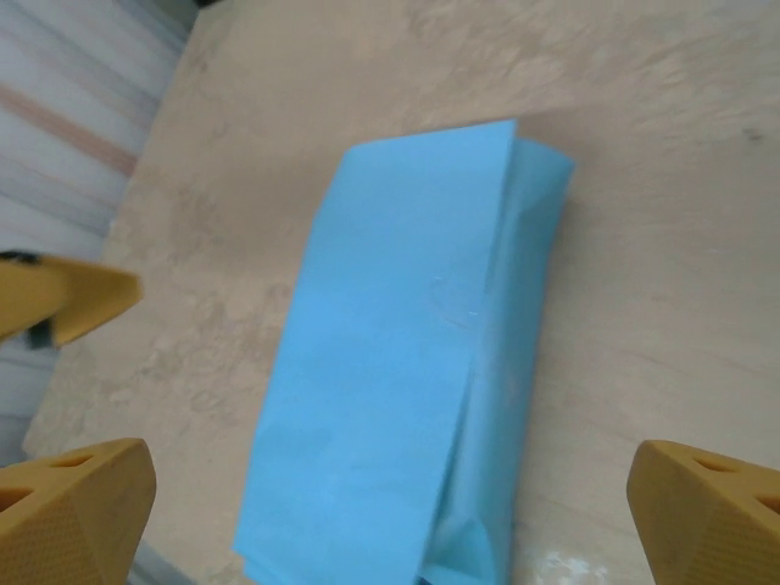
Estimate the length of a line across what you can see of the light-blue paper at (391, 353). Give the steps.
Physical span ≈ 15.7 cm
Endpoints: (283, 336), (531, 375)
Span in pixels = √((531 − 283)² + (375 − 336)²) = 251 px
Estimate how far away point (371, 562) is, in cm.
21.8
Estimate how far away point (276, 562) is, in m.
0.250
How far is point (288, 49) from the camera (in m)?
0.581
